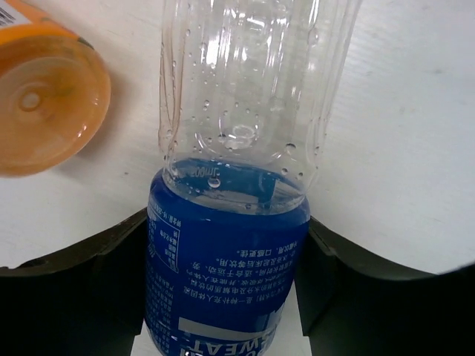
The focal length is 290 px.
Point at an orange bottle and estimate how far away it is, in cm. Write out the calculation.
Pixel: (55, 81)
Endpoints: (55, 21), (55, 165)
Size in the image = 165 - 21 = 144 px
Real size ~ 5.9 cm
Depth = focal length * real size / size in the image = 290 * 5.9 / 144 = 11.9 cm
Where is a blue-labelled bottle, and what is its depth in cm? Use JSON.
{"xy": [251, 67], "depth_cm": 14.6}
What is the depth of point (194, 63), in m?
0.149
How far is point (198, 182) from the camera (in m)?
0.109
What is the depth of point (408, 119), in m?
0.150
